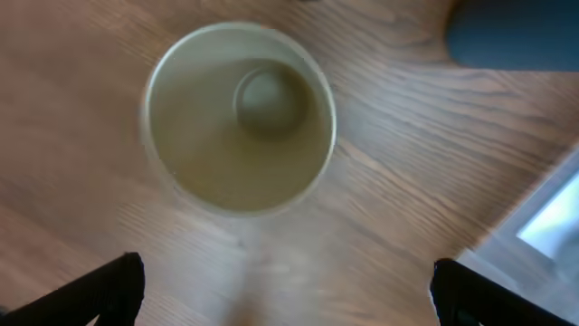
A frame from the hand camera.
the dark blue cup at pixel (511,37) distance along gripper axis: 12.7cm
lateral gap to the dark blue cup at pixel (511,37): right 13.8cm
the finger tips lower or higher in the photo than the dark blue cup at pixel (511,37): lower
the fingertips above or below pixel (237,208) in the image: below
